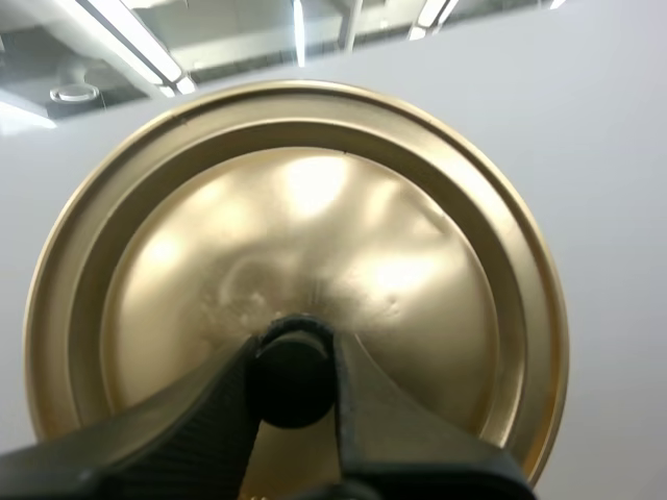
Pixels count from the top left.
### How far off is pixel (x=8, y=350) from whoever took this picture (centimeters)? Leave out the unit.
36.2

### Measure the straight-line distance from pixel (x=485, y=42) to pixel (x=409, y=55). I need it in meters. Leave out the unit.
0.072

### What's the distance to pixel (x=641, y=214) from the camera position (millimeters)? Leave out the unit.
392

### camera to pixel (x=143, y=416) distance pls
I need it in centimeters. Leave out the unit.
7.2

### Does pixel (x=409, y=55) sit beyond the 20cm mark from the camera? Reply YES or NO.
YES

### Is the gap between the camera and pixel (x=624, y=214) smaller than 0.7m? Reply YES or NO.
YES

